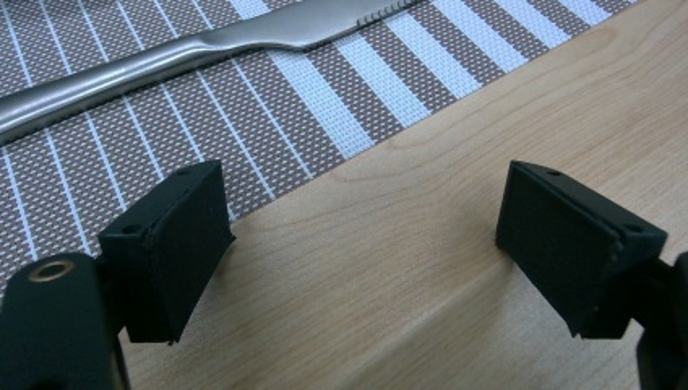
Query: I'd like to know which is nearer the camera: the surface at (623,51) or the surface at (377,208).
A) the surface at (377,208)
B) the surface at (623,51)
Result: A) the surface at (377,208)
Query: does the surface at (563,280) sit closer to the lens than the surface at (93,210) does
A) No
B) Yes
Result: B) Yes
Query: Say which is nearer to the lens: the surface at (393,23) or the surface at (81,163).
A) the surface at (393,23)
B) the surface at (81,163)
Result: B) the surface at (81,163)
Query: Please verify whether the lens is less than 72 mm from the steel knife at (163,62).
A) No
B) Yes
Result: A) No
